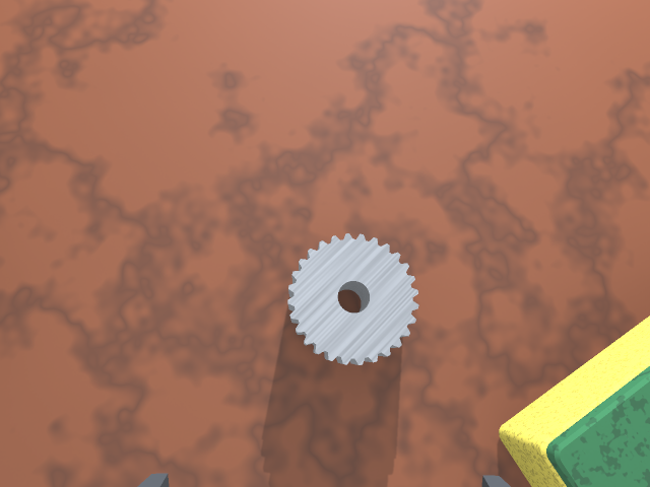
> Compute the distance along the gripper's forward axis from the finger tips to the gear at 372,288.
The gear at 372,288 is 49mm ahead.
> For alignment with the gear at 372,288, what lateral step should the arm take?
16mm to the right, roughly.
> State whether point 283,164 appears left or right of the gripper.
Left.
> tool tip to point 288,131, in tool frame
16mm to the left, 86mm up and 97mm forward in the hand's frame.
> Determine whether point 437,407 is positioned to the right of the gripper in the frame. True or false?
true
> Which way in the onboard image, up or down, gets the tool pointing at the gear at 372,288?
Up, in the camera frame.
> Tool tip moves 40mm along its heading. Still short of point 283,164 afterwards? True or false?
true
